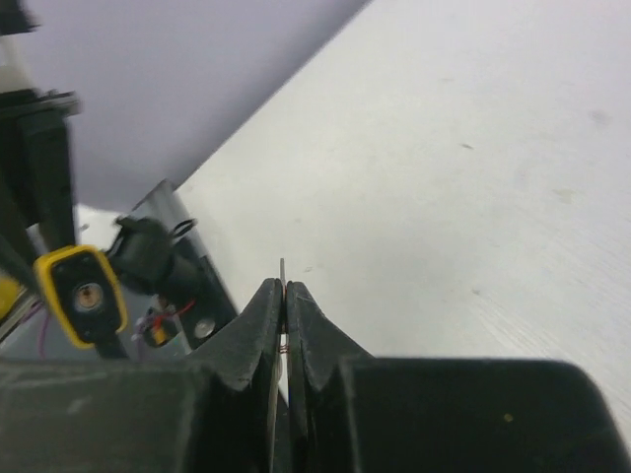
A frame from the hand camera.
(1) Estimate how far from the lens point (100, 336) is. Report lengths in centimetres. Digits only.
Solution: 20.5
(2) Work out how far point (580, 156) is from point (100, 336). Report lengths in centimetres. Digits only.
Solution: 45.5
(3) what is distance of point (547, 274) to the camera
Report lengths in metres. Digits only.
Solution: 0.397
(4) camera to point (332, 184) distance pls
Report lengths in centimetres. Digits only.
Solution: 59.0
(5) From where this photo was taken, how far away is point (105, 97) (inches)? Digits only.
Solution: 26.8
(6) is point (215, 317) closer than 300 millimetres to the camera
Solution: Nope
